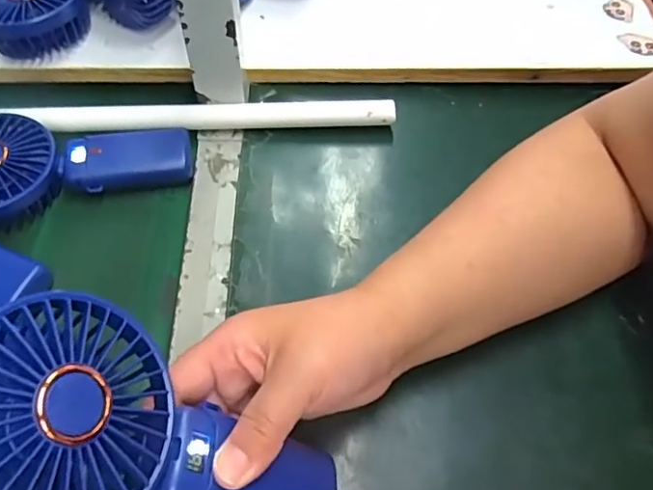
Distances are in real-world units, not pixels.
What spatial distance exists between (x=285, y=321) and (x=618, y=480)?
0.203 meters

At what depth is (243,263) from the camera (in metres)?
0.377

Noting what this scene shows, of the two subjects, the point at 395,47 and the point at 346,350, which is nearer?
the point at 346,350

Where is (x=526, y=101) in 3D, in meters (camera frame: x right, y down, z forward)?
(0.171, -0.124, 0.471)

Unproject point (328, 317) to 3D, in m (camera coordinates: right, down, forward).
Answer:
(0.000, 0.033, 0.271)

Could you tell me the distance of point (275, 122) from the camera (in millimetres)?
434

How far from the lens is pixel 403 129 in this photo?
1.453ft

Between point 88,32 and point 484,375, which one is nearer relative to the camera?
point 484,375

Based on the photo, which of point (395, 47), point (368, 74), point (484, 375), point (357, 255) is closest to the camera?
point (484, 375)

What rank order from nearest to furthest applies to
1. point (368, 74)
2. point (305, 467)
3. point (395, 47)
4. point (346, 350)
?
point (346, 350) < point (305, 467) < point (368, 74) < point (395, 47)

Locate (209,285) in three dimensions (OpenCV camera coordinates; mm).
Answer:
(-79, 26, 377)

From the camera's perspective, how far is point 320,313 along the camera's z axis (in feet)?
0.893

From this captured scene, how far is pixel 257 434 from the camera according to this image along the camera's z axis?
24.7 cm

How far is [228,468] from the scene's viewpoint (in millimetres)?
243

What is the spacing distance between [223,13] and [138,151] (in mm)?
124

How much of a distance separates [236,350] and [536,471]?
7.03 inches

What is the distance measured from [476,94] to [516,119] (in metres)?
0.040

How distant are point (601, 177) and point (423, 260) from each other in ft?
0.401

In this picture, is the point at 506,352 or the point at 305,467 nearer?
the point at 305,467

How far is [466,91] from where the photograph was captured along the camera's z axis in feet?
1.544

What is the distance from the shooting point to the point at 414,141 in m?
0.439

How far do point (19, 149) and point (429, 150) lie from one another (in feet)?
1.008

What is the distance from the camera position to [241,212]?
0.393 meters
